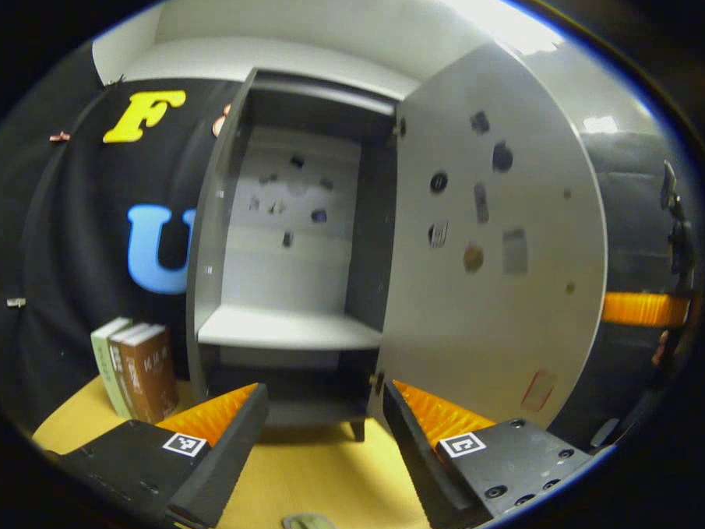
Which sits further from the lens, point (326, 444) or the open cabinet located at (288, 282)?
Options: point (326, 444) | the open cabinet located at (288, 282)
the open cabinet located at (288, 282)

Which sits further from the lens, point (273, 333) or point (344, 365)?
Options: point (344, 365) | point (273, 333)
point (344, 365)

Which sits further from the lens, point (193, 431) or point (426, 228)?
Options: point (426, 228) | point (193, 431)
point (426, 228)

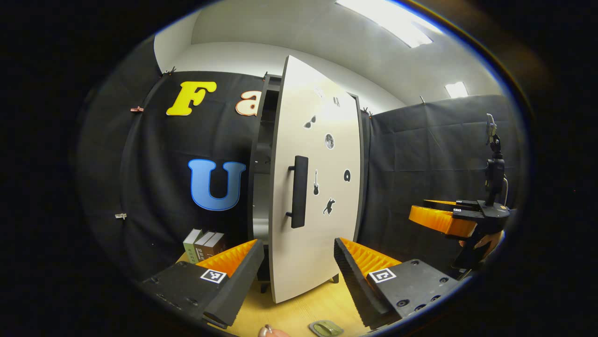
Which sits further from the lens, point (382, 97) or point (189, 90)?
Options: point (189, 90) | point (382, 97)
point (382, 97)

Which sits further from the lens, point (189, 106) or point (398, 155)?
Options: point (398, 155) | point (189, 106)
point (398, 155)

